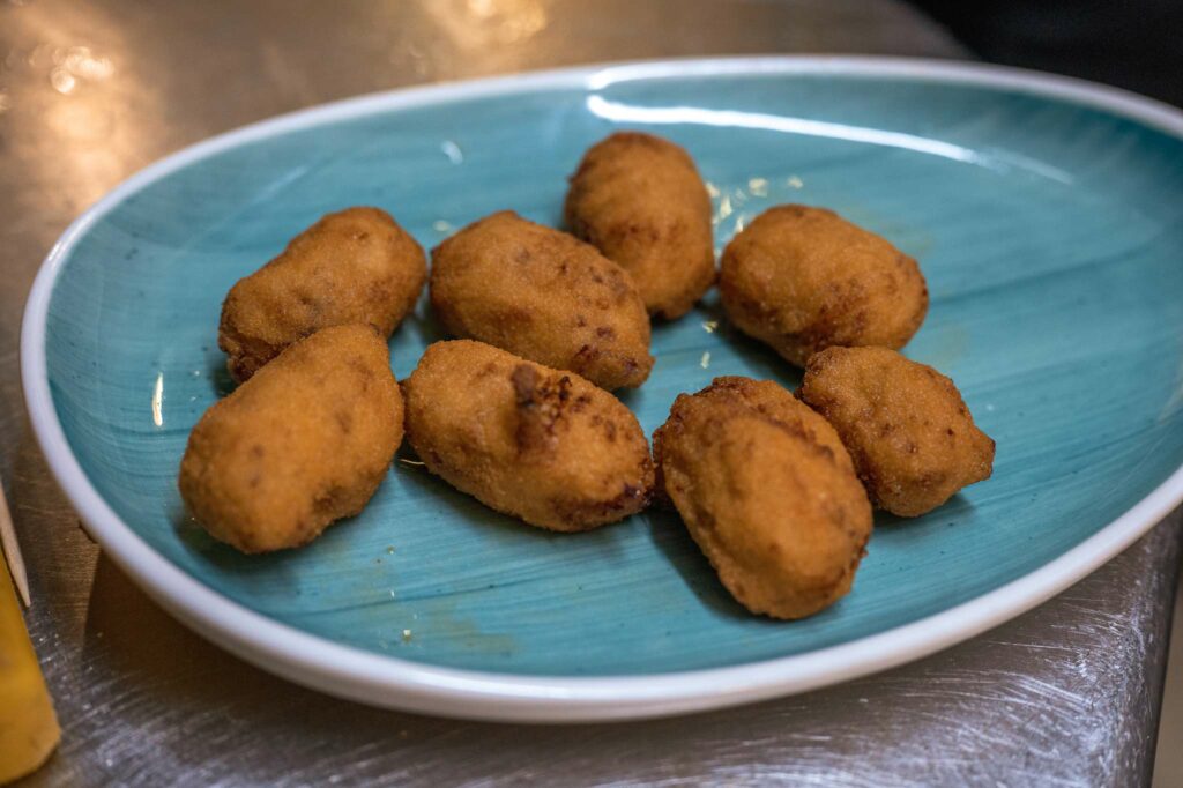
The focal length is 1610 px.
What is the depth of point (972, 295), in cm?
42.9
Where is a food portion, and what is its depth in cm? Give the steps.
Pixel: (527, 437)
Edge pixels: (406, 380), (649, 493)
Size in the image = √((649 - 406)² + (493 - 380)²) = 268 px
Actual size ≈ 5.8 cm
Depth = focal length · actual size / size in the image = 1610 · 5.8 / 268 = 34.8 cm
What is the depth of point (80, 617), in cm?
35.0
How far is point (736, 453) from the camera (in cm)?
33.7
